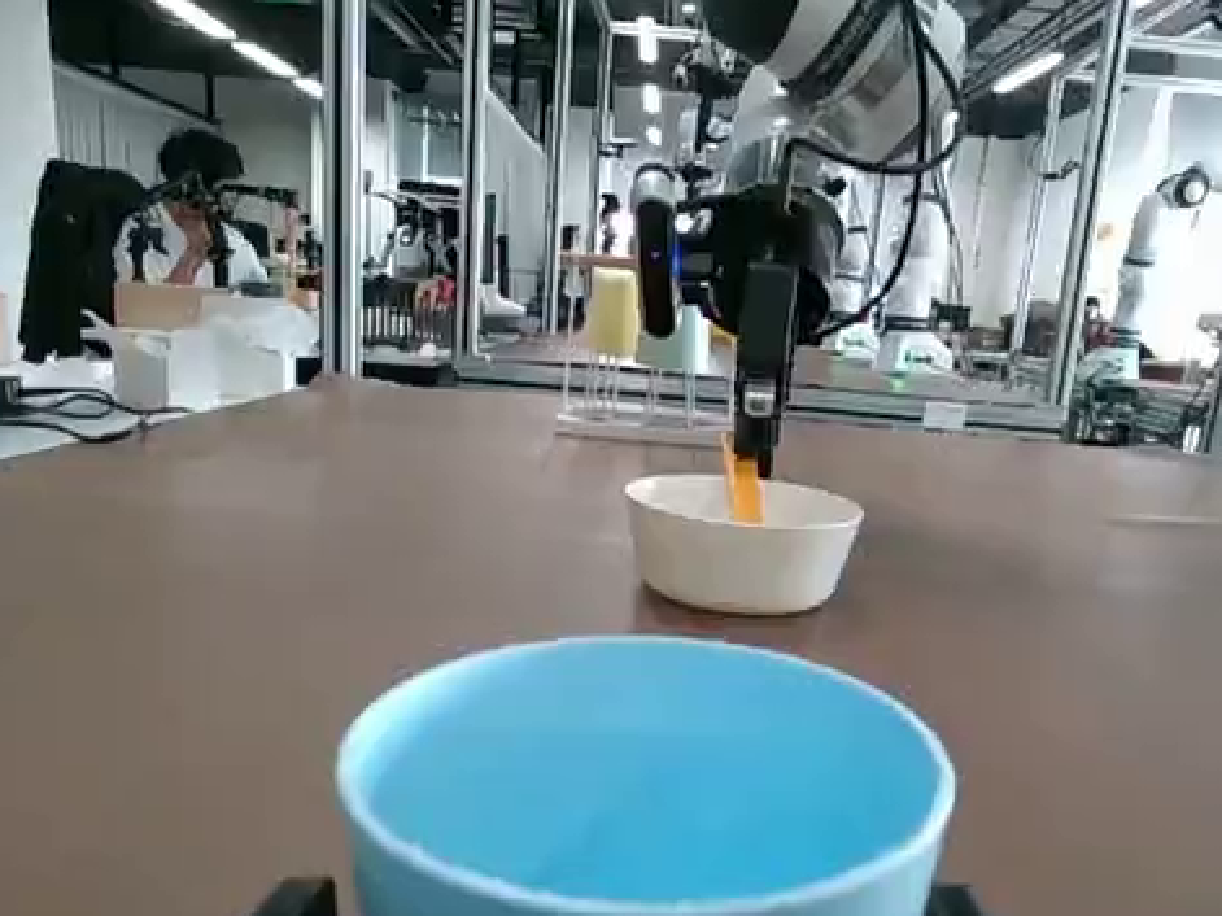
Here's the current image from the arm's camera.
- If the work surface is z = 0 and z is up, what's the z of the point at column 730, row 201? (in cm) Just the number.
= 19.9
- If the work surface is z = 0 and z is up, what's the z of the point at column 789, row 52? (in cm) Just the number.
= 29.1
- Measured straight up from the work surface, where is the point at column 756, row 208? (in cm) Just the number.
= 19.6
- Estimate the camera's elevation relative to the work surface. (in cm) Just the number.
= 14.0
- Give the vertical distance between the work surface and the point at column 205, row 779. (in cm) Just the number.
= 0.0
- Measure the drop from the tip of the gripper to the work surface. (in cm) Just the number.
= 5.0
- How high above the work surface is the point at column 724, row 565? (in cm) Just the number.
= 2.4
